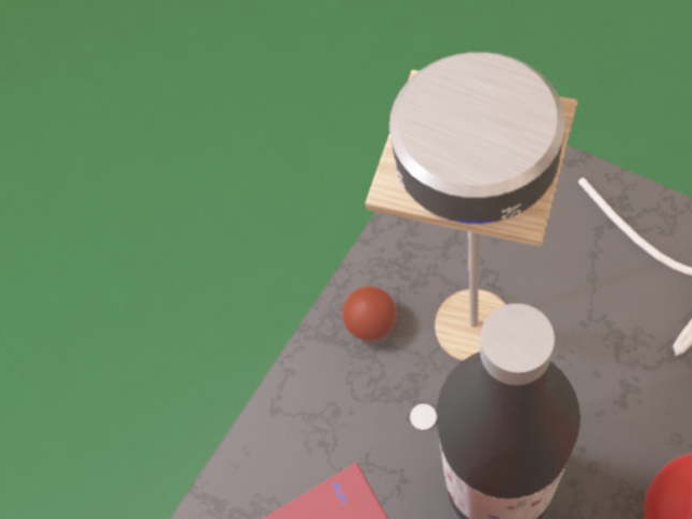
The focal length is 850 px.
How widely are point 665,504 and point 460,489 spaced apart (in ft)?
0.465

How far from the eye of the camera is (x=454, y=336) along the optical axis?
0.659m

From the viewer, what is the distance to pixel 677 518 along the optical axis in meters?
0.524

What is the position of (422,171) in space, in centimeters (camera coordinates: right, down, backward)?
(3.6, -4.2, -40.0)

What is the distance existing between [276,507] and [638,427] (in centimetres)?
27.3

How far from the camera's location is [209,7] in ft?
6.123

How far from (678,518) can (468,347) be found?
0.645 ft

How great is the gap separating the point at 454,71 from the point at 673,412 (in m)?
0.341

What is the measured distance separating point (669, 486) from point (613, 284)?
181 mm

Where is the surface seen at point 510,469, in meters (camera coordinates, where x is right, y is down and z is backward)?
(0.083, 0.105, -0.423)

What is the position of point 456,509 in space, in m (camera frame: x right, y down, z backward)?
(0.077, 0.174, -0.590)

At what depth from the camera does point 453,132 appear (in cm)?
40.6

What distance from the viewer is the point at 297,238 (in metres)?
1.586

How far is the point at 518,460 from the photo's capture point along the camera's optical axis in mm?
418

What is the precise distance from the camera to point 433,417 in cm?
64.0

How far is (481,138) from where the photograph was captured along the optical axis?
402mm

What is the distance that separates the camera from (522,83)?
413 mm

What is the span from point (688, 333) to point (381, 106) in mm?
1130
